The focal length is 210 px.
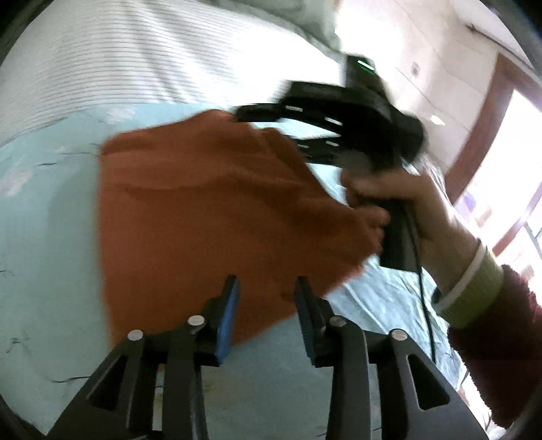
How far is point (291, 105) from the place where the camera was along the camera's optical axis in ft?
0.45

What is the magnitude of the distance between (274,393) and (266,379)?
0.01 metres

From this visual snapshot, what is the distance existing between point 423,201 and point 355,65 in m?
0.13

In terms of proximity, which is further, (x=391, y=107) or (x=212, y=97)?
(x=212, y=97)

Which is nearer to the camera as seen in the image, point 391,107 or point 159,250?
point 391,107

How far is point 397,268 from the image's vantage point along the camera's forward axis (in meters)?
0.14

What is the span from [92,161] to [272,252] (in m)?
0.29

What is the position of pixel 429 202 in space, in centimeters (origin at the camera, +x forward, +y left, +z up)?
(11.7, -11.7, 1.7)

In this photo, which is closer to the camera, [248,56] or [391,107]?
[391,107]

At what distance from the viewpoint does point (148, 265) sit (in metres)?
0.16

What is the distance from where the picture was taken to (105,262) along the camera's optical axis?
152 mm

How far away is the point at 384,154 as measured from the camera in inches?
5.45

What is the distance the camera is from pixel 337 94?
0.375 ft

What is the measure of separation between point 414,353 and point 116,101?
515 millimetres

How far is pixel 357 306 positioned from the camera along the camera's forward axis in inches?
7.50

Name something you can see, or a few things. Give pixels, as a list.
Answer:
- dark red sleeve (501,345)
- orange garment (203,210)

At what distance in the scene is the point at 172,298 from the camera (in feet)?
0.49

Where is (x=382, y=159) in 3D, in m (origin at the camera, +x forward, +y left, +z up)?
(0.141, -0.092, 0.053)
